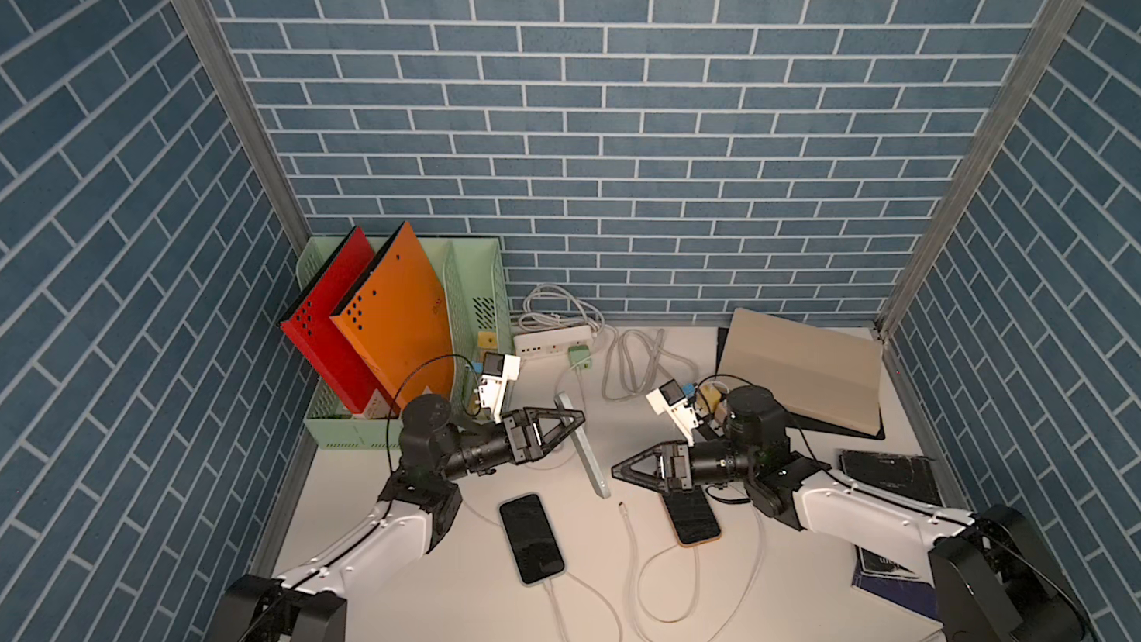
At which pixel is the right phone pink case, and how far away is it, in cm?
(690, 510), 94.3 cm
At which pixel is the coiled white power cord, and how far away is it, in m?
(631, 362), 1.178 m
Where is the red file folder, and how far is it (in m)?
(310, 320), 0.844 m
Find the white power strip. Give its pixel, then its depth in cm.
(556, 344), 115.9 cm
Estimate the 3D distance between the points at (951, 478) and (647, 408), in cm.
67.5
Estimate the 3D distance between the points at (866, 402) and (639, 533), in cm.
52.5
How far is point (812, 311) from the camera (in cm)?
125.8
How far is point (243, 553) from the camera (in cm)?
92.2
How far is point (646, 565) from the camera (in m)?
0.896
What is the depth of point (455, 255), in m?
1.007
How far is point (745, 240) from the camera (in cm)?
110.7
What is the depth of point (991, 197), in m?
0.959
